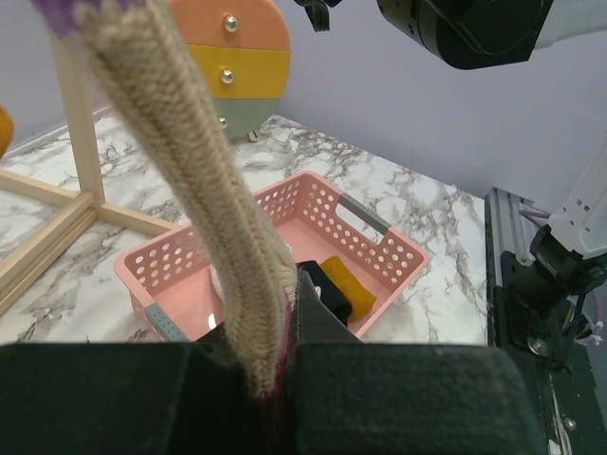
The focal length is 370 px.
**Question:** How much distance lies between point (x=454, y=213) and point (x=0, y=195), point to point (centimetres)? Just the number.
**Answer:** 70.8

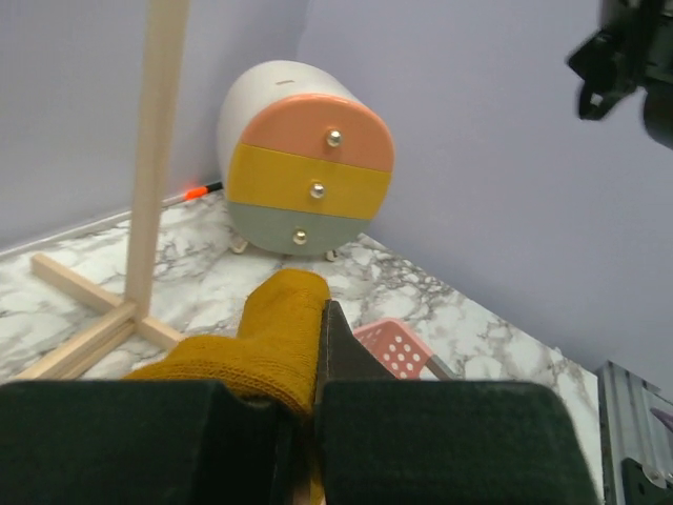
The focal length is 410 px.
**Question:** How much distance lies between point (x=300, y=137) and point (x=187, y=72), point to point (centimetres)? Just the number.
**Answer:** 20.1

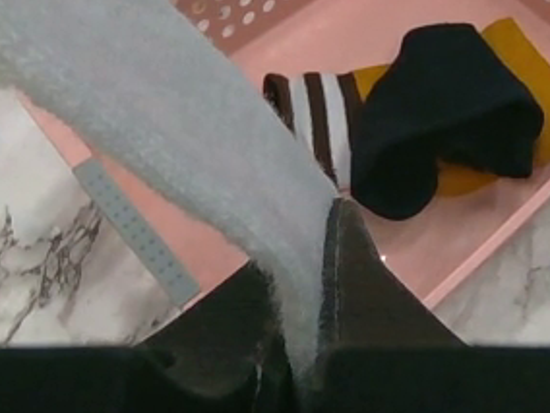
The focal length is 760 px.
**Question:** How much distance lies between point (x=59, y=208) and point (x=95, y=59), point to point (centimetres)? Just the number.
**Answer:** 34.7

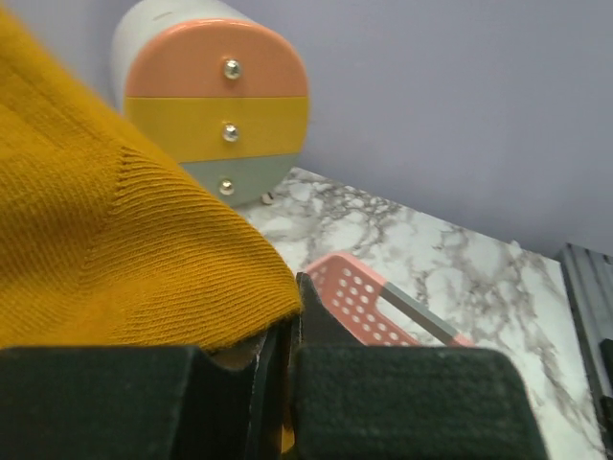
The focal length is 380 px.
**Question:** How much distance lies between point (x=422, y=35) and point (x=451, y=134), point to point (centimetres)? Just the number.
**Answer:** 15.6

